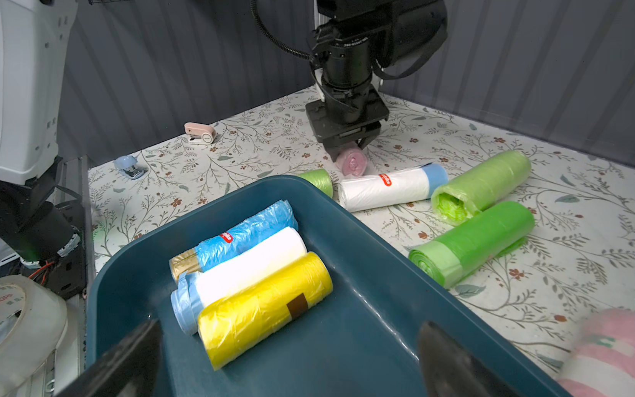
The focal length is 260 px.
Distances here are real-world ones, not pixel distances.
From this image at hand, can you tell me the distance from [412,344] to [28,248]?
467mm

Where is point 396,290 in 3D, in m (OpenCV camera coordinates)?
(0.071, 0.078, 0.249)

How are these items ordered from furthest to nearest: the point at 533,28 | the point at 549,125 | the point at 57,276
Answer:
the point at 549,125, the point at 533,28, the point at 57,276

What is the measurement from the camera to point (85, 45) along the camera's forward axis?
48.9 cm

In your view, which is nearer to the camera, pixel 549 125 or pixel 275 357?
pixel 275 357

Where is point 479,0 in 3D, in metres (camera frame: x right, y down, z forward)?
(0.299, -0.345, 0.505)

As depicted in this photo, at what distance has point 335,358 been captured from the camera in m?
0.245

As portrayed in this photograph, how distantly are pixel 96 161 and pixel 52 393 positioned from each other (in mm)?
535

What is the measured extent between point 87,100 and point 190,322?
588 mm

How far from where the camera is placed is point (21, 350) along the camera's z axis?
0.219 metres

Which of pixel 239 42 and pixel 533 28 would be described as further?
pixel 239 42

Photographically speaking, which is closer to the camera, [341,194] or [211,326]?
[211,326]

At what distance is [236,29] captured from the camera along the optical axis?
68.1cm

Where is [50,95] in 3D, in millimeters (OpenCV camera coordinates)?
(-266, -96, 228)

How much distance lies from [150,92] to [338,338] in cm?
67.9

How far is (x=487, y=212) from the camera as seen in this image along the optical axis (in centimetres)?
32.9

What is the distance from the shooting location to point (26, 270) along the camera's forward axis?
0.312 metres

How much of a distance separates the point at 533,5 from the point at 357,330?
0.561 metres

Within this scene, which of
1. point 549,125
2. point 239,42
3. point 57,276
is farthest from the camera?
point 239,42

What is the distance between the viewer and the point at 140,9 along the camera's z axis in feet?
1.729

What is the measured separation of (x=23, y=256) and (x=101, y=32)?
453mm

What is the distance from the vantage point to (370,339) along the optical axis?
0.256 meters

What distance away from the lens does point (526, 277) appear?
0.307 metres
